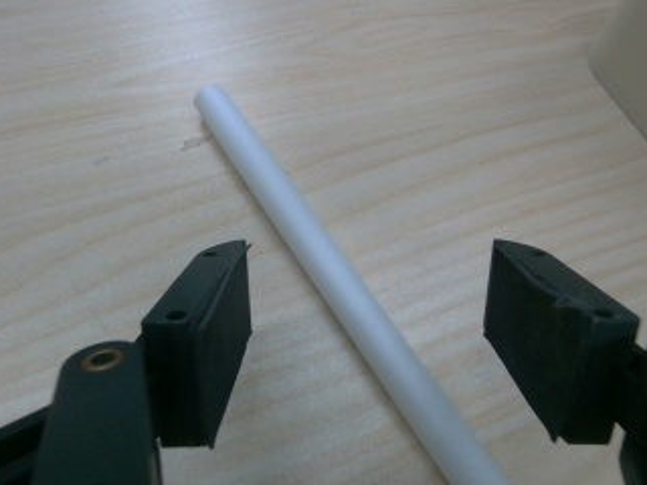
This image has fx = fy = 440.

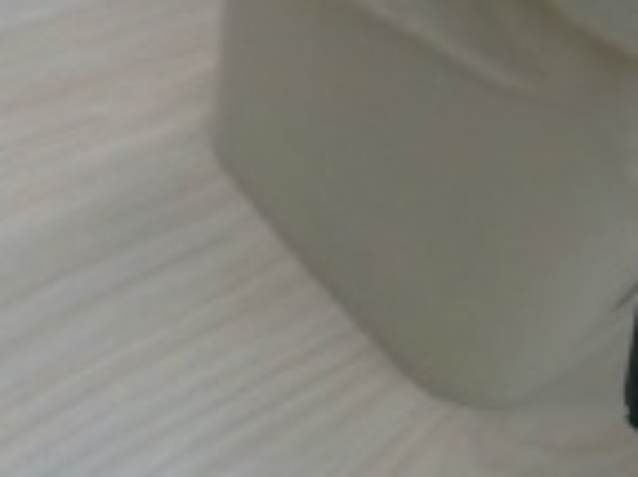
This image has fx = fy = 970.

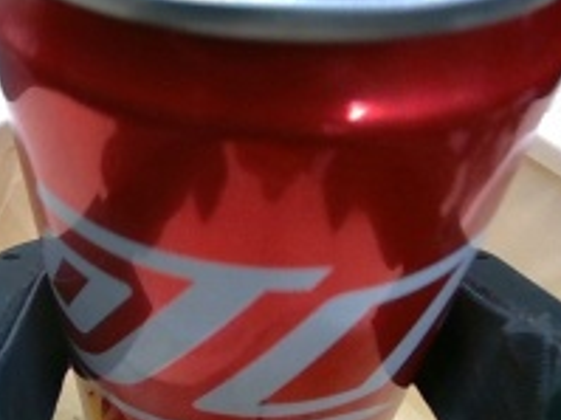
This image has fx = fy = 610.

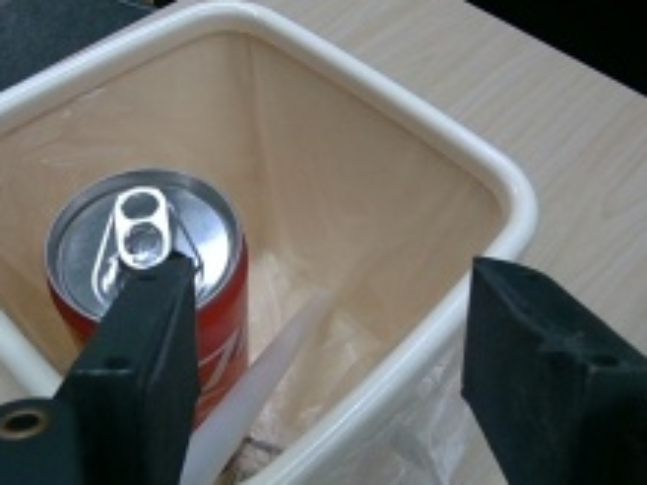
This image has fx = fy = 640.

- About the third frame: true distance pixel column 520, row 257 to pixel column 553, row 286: 12 mm.
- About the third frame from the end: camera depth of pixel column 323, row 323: 290 mm.
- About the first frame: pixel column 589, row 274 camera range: 142 mm.
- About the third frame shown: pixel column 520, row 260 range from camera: 192 mm.
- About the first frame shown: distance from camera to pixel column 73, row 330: 124 mm.
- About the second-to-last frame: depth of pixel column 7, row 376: 66 mm.
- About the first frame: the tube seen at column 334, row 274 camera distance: 129 mm.
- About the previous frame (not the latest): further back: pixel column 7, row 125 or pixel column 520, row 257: Pixel column 520, row 257.
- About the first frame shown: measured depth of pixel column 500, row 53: 193 mm.
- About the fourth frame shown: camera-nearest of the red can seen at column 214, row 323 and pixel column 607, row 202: The red can seen at column 214, row 323.
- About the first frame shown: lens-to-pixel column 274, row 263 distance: 137 mm.
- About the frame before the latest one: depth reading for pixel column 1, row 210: 149 mm.
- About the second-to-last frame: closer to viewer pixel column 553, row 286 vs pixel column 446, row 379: Pixel column 446, row 379.
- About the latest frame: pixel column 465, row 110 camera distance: 459 mm.
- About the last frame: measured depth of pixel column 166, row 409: 81 mm.
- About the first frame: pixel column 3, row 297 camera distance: 128 mm.
